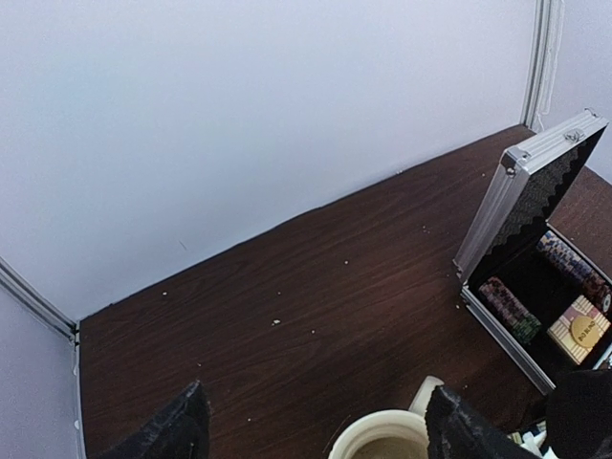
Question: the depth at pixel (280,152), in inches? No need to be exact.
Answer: 19 inches

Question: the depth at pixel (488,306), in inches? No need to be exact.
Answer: 14 inches

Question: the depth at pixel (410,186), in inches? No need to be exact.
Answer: 23 inches

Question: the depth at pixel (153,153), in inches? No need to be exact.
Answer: 16 inches

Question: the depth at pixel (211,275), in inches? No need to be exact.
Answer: 20 inches

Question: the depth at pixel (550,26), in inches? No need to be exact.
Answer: 20 inches

